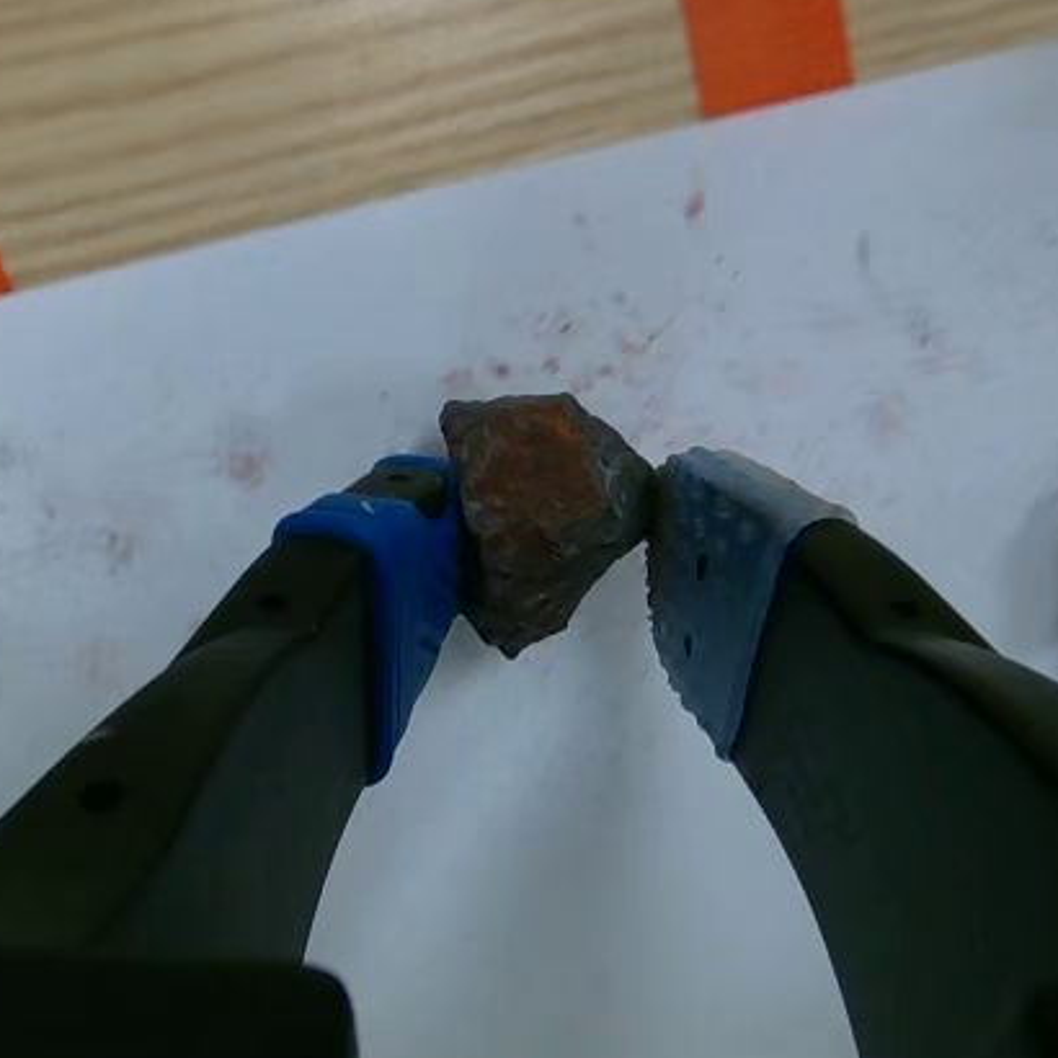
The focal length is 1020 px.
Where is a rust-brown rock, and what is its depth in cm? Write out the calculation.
Location: (525, 509)
Edge pixels: (540, 396), (569, 616)
Span in the image = sqrt((569 - 540)^2 + (616 - 396)^2) = 222 px
Real span ≈ 2.9 cm
Distance from the camera = focal length * real span / span in the image = 1020 * 2.9 / 222 = 13.3 cm
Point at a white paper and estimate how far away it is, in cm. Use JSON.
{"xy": [16, 530], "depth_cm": 11.7}
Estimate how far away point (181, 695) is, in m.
0.09
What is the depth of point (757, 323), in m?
0.13
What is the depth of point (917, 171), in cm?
12.5
